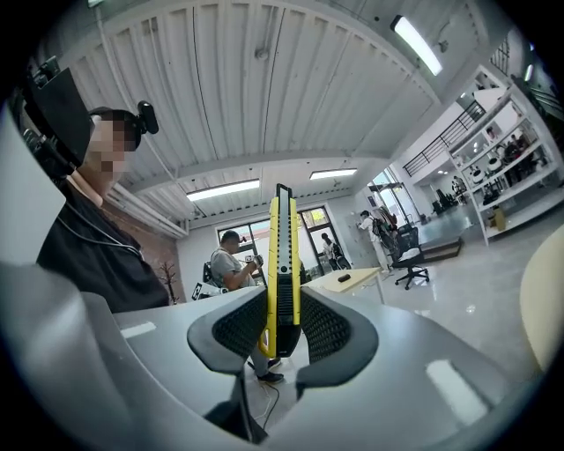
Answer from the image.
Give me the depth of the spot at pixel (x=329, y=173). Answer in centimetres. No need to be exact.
Somewhere near 247 centimetres.
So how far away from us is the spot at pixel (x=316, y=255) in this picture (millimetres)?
It's about 3977 millimetres away.
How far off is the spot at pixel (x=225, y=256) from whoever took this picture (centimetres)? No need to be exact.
The depth is 109 centimetres.
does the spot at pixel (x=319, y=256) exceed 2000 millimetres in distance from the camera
yes
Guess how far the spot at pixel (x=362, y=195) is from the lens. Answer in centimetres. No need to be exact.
Close to 487 centimetres.
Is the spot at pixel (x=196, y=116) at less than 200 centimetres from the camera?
yes
